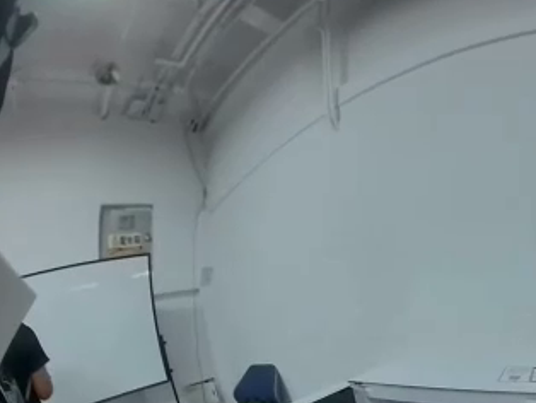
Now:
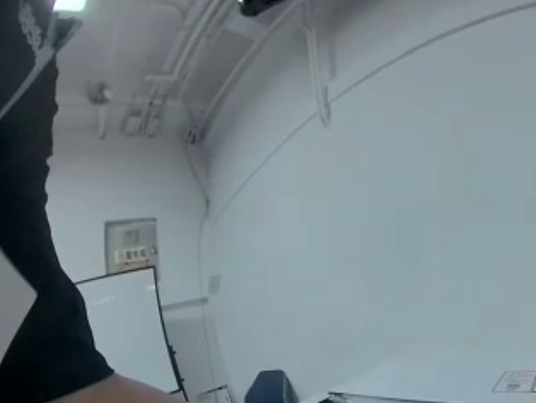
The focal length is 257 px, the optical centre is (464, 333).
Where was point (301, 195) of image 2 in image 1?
[305, 193]
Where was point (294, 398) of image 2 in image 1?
[285, 393]
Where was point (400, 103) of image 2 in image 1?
[409, 114]
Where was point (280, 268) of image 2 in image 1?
[279, 264]
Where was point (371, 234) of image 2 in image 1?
[374, 237]
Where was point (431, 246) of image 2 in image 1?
[431, 253]
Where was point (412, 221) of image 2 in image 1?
[415, 227]
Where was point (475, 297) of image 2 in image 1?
[471, 303]
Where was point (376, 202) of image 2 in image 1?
[380, 207]
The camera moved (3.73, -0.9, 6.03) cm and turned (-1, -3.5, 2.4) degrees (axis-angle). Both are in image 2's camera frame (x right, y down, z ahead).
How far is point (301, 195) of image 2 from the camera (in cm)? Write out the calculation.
Match in image 1: (305, 193)
Lens distortion: too large to triangulate
Estimated depth ≈ 101.9 cm
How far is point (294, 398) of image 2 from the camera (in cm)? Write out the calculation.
Match in image 1: (285, 393)
Lens distortion: too large to triangulate
Estimated depth ≈ 139.5 cm
